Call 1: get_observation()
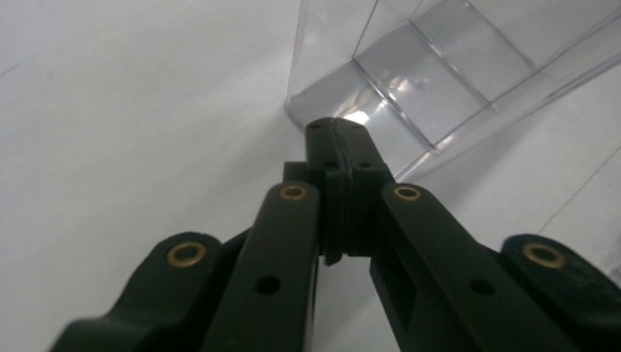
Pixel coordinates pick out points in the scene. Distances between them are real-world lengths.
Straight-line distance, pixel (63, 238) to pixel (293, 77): 10.5 centimetres.
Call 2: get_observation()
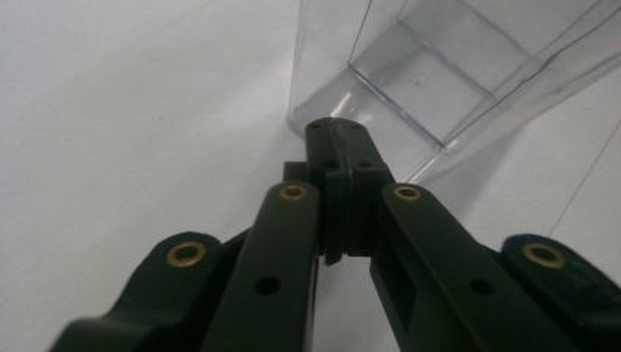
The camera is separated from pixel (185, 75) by 13.6 centimetres.
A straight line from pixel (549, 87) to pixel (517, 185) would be 6.2 centimetres long.
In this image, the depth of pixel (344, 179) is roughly 8.5 centimetres.
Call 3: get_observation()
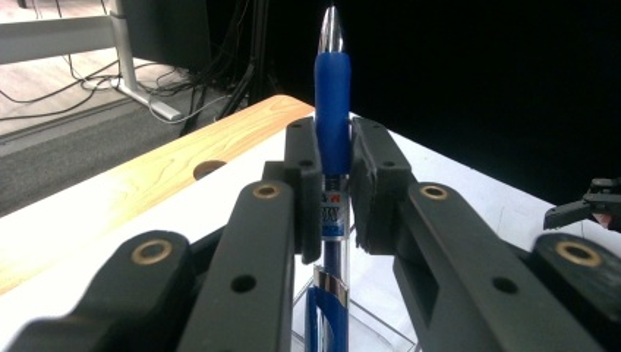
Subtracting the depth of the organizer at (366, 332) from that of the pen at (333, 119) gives -14.5 centimetres.
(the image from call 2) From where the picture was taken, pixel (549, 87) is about 15.9 centimetres away.
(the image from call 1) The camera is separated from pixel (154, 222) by 11.1 centimetres.
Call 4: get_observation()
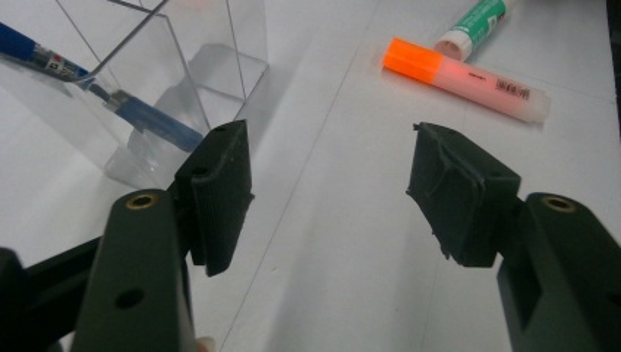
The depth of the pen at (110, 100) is 11.2 centimetres.
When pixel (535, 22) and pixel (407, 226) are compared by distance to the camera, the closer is pixel (407, 226).
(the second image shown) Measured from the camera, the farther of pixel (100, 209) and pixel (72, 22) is pixel (72, 22).
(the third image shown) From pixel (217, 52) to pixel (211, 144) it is 137.0 centimetres.
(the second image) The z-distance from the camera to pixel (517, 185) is 13.7 centimetres.
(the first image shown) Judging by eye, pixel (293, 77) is 14.1 centimetres from the camera.
